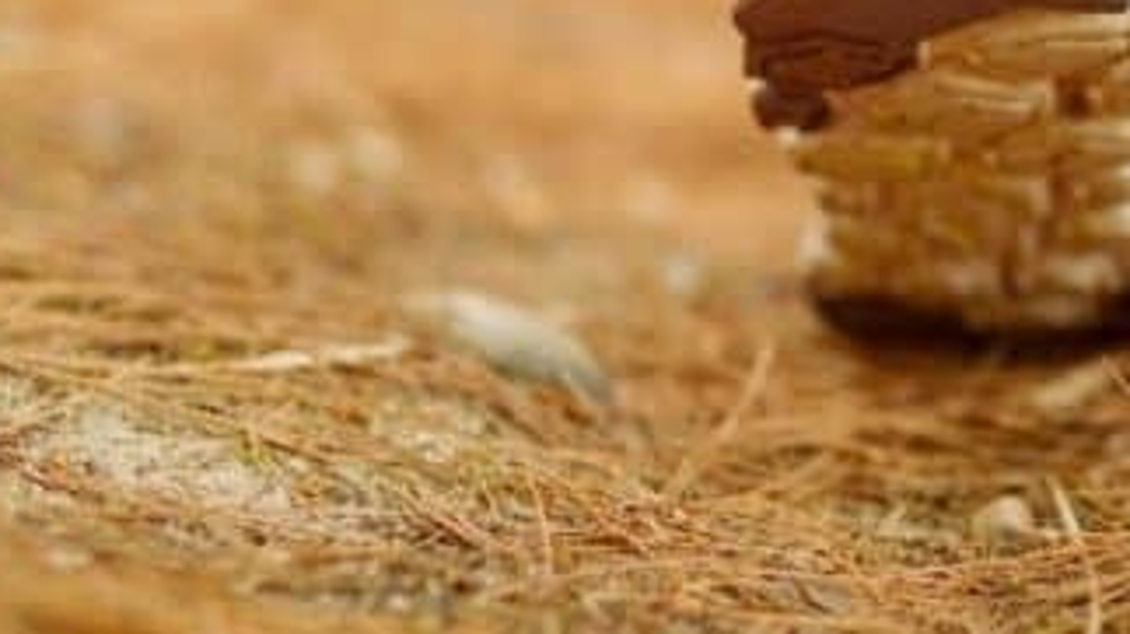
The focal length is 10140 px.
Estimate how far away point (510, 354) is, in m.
1.719
